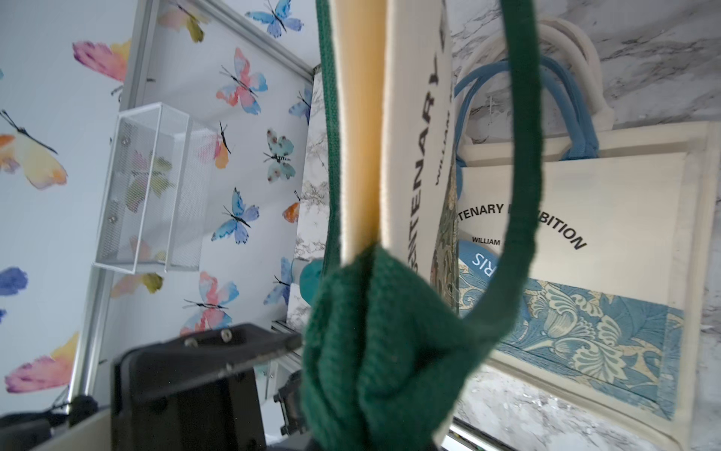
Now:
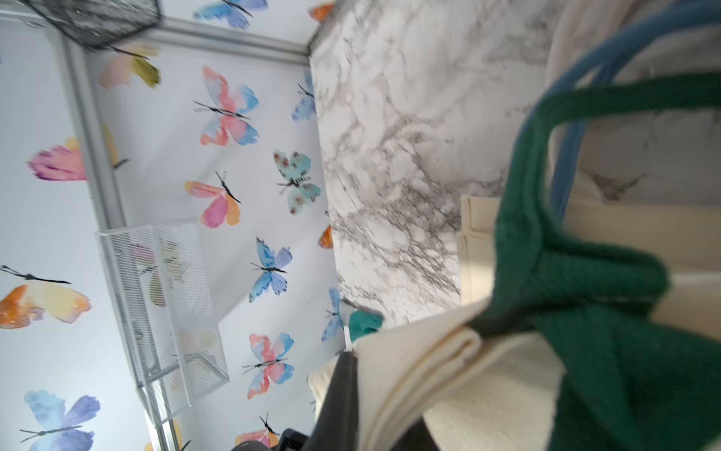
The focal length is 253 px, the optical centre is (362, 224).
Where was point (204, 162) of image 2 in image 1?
[213, 110]
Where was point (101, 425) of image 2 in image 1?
[21, 306]
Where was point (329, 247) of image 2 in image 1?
[291, 220]
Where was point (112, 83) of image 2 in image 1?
[167, 24]
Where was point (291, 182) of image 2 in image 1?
[274, 156]
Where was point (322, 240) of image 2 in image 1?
[286, 212]
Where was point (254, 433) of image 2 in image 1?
hidden
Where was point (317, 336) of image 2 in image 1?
[260, 298]
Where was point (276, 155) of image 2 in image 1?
[269, 131]
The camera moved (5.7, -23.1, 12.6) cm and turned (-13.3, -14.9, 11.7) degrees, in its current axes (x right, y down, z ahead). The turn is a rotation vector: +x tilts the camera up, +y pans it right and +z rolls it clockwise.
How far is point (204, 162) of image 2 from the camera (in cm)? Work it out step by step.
Match in image 1: (213, 110)
Lens distortion: small, but non-square pixels can throw off triangulation
Depth: about 52.0 cm
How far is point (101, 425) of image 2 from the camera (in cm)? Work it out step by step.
Match in image 1: (21, 306)
Lens distortion: small, but non-square pixels can throw off triangulation
Depth: about 46.4 cm
